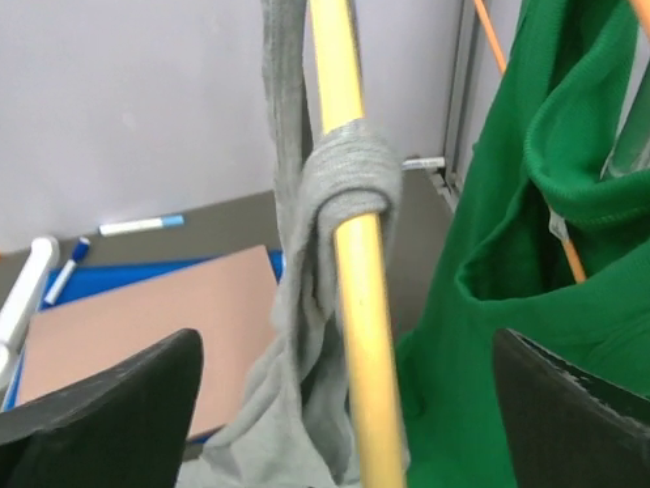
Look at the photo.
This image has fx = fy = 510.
Estimate the distance from the camera to the point at <242, 309>.
(a) 130 millimetres
(b) 286 millimetres
(c) 1378 millimetres
(d) 628 millimetres
d
How much distance lies between the point at <38, 12> and the point at <491, 285>, point to point?
(a) 325 millimetres
(b) 512 millimetres
b
depth from camera for the point at <644, 288>
(a) 146 millimetres
(b) 244 millimetres
(c) 407 millimetres
a
Which is farther out, the point at <80, 462> or the point at <491, 285>?
(a) the point at <80, 462>
(b) the point at <491, 285>
b
Let me check the distance from the point at <644, 288> to the point at <527, 141>.
(a) 244 millimetres
(b) 79 millimetres
(c) 139 millimetres
(d) 45 millimetres
b
Taking depth into account, what's the distance between the point at <80, 462> and the point at <242, 309>?
(a) 2214 millimetres
(b) 1103 millimetres
(c) 549 millimetres
c
